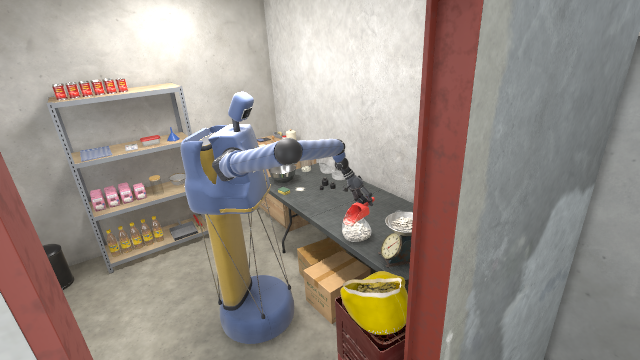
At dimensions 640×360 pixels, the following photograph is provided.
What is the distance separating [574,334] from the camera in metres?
1.88

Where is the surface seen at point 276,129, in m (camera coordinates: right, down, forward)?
(-0.537, -0.624, 4.221)

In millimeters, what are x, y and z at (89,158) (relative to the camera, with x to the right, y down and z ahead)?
(-1952, -182, 2893)

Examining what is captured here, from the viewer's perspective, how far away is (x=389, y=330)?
4.904ft

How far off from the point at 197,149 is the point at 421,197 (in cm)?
135.0

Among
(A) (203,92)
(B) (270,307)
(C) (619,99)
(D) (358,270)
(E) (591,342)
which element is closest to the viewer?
(C) (619,99)

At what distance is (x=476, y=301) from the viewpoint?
122.6cm

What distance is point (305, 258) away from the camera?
284.4 cm

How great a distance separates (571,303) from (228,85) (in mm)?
3455

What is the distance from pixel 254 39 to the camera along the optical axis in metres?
3.73

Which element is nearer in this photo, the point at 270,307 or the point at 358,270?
the point at 270,307

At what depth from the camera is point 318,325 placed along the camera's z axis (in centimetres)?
251.7

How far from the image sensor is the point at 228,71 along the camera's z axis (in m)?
3.67

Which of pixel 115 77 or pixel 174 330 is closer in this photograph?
pixel 174 330

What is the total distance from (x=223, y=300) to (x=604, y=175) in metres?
2.33

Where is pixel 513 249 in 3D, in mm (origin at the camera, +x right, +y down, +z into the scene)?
(724, 260, 1278)

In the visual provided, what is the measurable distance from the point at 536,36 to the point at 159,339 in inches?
110.33

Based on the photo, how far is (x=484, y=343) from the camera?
4.602 ft

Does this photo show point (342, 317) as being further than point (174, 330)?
No

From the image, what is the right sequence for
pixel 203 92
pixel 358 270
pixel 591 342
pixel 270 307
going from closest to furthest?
pixel 591 342 < pixel 270 307 < pixel 358 270 < pixel 203 92

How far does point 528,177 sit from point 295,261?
7.902 ft

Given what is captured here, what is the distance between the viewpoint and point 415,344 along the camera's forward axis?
1.28 meters

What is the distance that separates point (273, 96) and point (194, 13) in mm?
1178
